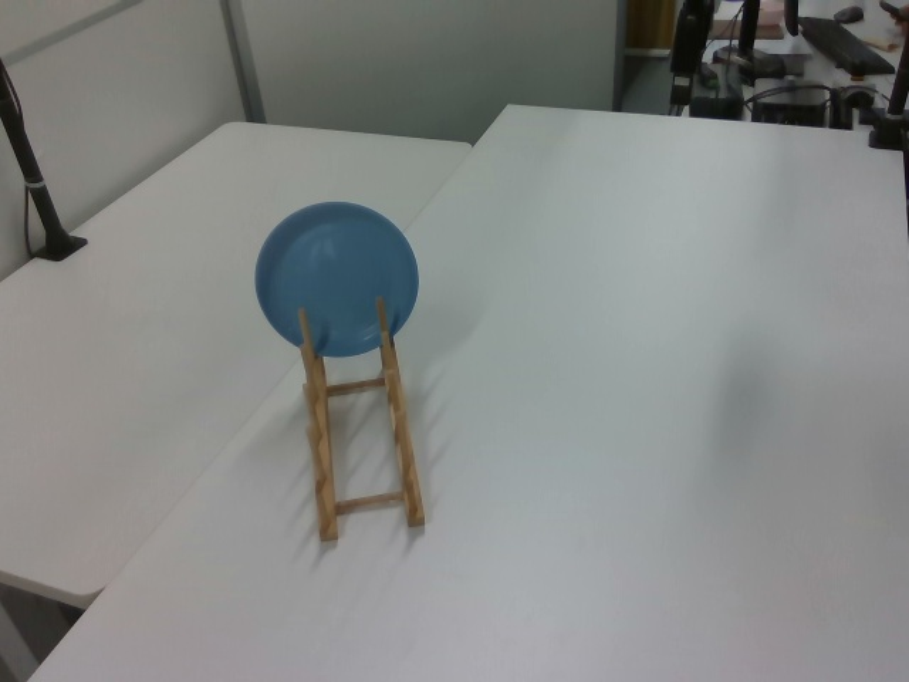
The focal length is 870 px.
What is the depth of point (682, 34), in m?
0.920
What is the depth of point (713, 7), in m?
0.967
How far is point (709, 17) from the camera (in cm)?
94.9
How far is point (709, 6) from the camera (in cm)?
96.9
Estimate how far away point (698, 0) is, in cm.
92.4
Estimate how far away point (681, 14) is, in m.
0.957
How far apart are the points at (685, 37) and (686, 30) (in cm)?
0.8
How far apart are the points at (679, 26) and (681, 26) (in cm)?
0.1
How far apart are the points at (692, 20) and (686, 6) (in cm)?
3.0
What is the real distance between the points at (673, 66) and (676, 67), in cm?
0.4
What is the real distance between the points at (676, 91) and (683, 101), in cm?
1.5
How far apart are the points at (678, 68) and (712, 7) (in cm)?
9.4
